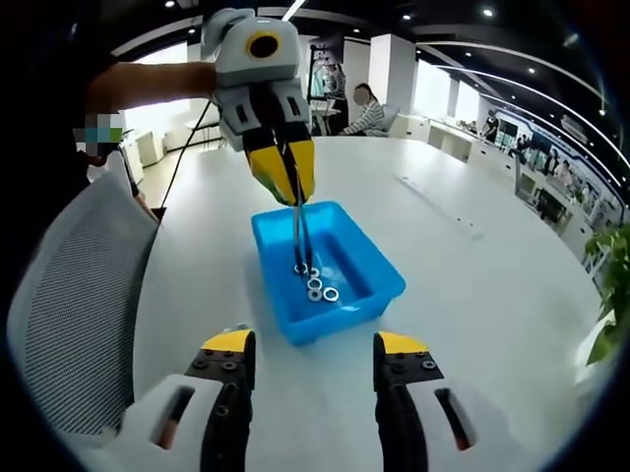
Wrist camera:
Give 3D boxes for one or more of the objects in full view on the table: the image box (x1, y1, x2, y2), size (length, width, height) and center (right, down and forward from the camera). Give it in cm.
blue plastic tray: [252, 202, 406, 345]; [16.9, 12.5, 5.3]; [0.3, 3.1, 23.6] cm

